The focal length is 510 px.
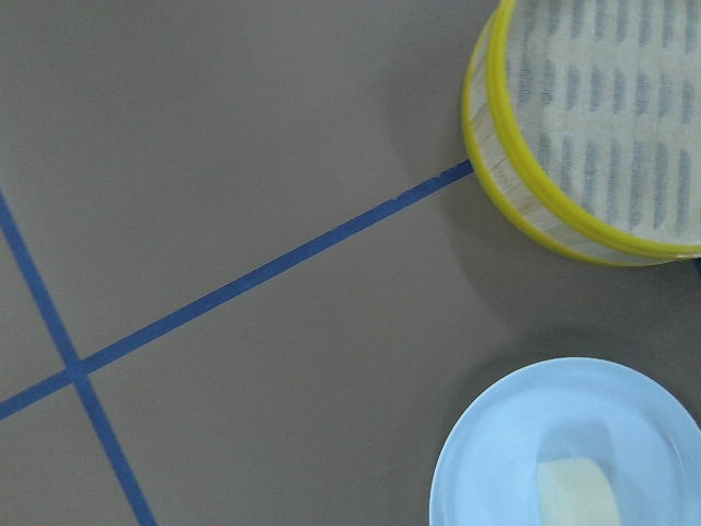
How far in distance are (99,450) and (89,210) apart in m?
0.16

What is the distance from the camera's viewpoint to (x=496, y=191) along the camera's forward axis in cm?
32.6

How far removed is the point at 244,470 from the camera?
1.069 feet

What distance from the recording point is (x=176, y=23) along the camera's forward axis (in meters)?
0.35

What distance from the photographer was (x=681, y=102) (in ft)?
1.07

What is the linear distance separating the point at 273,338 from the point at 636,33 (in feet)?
1.02

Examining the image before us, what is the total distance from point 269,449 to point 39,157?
0.809 ft

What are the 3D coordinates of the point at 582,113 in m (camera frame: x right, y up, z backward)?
(0.148, 0.097, -0.324)

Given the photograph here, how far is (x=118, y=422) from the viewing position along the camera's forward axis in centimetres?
32.6

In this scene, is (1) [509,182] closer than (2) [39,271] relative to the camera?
Yes

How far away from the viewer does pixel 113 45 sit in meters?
0.35

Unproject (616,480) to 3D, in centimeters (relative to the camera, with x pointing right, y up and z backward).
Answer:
(17.3, -14.0, -33.0)

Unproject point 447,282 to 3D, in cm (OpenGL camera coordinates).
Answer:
(6.5, -1.1, -34.1)

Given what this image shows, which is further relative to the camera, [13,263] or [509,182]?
[13,263]

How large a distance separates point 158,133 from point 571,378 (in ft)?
1.04

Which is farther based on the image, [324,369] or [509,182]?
[324,369]

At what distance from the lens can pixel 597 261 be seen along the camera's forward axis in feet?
1.08

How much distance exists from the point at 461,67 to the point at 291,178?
0.14 metres

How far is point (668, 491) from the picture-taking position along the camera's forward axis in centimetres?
32.7

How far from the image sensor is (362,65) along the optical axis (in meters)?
0.35

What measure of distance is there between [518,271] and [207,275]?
0.683 feet
